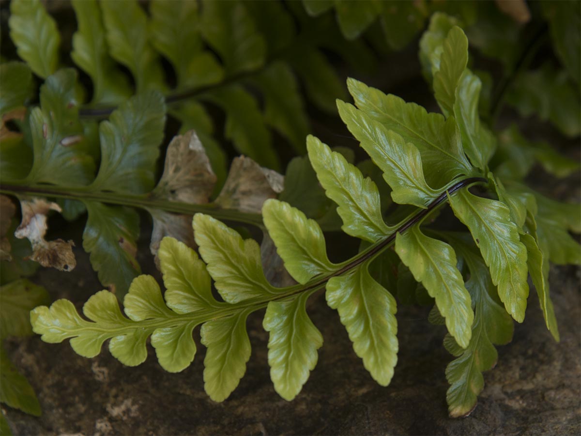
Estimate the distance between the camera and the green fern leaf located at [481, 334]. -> 152 millimeters
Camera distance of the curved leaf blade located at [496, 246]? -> 141 millimeters
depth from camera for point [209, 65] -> 202 millimeters
